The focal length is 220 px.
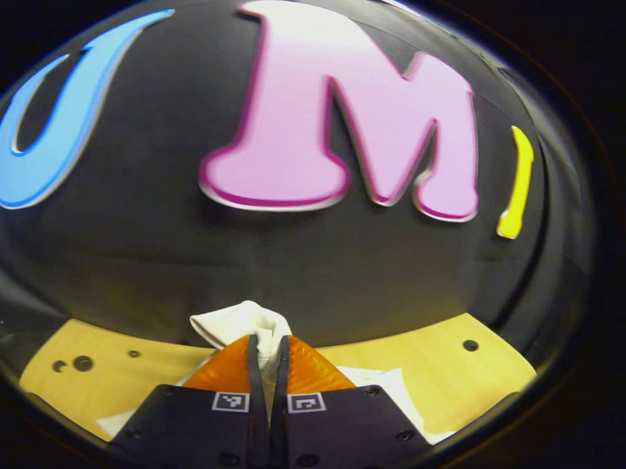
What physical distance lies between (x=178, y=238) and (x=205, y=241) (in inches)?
0.95

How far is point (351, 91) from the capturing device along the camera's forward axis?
0.416 ft

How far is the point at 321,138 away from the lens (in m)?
0.142

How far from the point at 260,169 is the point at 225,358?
14.0 cm

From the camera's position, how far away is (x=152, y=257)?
0.154m

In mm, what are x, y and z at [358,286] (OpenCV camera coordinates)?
(50, 61, 220)

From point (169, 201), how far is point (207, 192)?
36mm

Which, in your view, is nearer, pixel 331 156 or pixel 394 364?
pixel 331 156

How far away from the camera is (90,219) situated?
0.118m

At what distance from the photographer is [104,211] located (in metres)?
0.120

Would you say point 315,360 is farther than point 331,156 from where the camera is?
No

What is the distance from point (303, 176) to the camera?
0.152 meters

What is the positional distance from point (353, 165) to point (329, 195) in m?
0.033

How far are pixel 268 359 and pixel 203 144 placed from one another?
164 millimetres

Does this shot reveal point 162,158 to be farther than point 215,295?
No

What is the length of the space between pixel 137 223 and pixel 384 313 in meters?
0.315

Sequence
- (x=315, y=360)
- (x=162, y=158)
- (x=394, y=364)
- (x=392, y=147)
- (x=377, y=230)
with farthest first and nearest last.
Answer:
1. (x=394, y=364)
2. (x=377, y=230)
3. (x=392, y=147)
4. (x=162, y=158)
5. (x=315, y=360)

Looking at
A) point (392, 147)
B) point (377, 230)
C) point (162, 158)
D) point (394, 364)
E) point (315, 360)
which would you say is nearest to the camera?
point (315, 360)

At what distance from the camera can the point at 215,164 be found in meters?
0.131

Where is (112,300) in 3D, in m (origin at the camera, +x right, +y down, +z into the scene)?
(-0.250, 0.096, 0.169)

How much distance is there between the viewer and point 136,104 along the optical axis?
91 millimetres

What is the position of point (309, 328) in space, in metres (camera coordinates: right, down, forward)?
(0.000, 0.137, 0.252)

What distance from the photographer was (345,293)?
8.75 inches
